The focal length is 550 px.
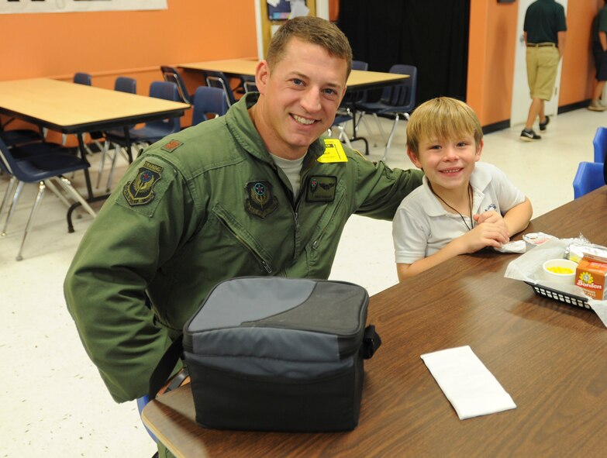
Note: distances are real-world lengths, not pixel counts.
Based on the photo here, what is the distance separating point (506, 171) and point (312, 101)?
394 cm

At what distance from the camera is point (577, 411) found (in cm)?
85

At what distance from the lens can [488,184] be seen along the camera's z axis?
169 centimetres

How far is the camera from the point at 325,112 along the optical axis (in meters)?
1.34

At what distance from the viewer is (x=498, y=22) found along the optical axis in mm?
5863

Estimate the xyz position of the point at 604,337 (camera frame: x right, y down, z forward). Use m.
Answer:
(0.57, 0.20, 1.04)

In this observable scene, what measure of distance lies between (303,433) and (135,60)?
20.6 ft

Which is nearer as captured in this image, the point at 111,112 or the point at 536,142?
the point at 111,112

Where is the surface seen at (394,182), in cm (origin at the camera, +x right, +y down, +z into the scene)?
(28, -14, 169)

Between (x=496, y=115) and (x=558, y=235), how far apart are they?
5246mm

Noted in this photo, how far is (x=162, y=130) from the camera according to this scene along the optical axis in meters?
4.67

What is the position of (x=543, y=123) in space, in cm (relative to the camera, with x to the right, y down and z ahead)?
(274, -120, 632)

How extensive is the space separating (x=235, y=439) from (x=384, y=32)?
7608 millimetres

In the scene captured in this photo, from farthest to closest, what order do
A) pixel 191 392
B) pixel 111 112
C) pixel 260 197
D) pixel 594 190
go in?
pixel 111 112 > pixel 594 190 > pixel 260 197 > pixel 191 392

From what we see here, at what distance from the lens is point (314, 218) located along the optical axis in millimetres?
1417

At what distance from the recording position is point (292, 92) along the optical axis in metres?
1.31

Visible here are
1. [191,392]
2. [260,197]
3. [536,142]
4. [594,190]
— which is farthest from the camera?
[536,142]

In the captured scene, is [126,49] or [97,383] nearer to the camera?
[97,383]

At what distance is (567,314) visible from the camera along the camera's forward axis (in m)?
1.13

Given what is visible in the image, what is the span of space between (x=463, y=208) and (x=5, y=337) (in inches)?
84.6

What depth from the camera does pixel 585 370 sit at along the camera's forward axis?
95 centimetres

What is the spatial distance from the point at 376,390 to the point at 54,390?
1.71 metres
